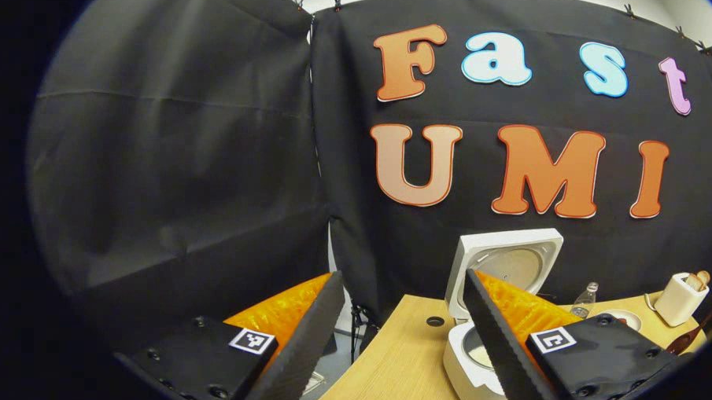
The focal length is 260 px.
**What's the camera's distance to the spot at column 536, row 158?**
603 mm, roughly.

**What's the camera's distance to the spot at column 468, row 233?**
785 mm, roughly.

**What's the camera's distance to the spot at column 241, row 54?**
630 mm, roughly.

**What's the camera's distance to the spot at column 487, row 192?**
714 mm, roughly.

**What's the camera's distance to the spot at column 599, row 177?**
503 mm, roughly.

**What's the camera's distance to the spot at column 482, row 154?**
693 mm, roughly.

